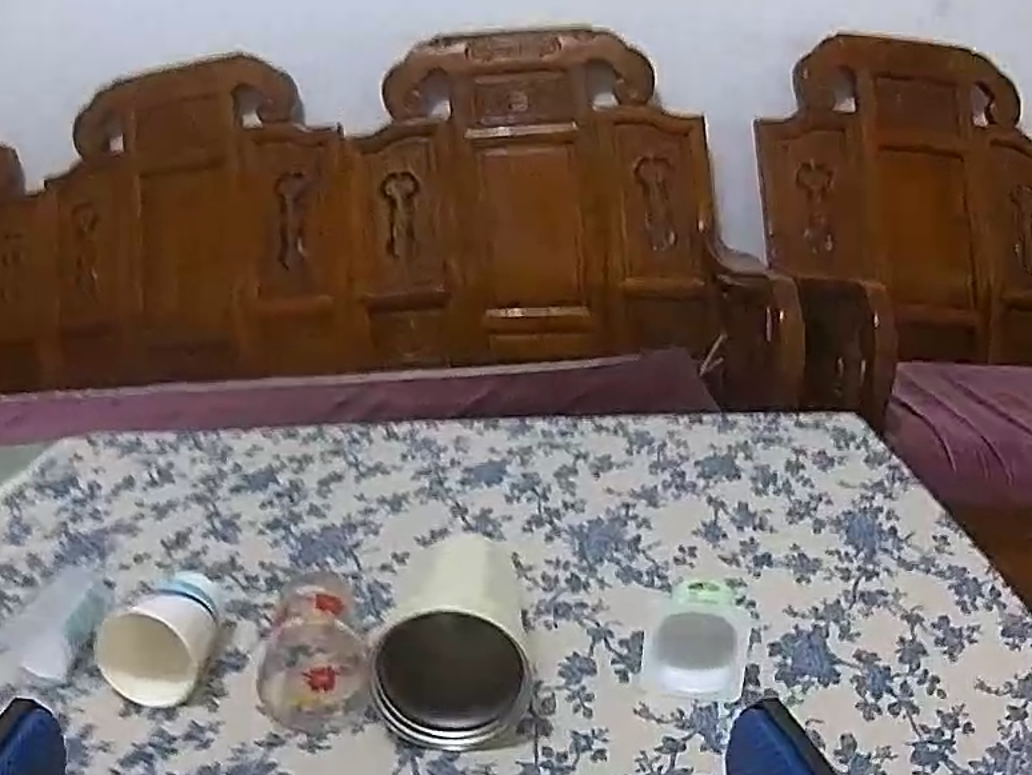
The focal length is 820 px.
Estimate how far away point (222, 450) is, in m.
0.939
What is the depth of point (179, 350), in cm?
167.6
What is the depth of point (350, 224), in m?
1.561
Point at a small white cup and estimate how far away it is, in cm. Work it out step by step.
Pixel: (151, 644)
Edges: (140, 599), (195, 688)
Apparent size = sqrt((195 - 140)**2 + (688 - 599)**2) = 105 px
True size ~ 6.5 cm
Distance = focal length * true size / apparent size = 820 * 6.5 / 105 = 50.8 cm
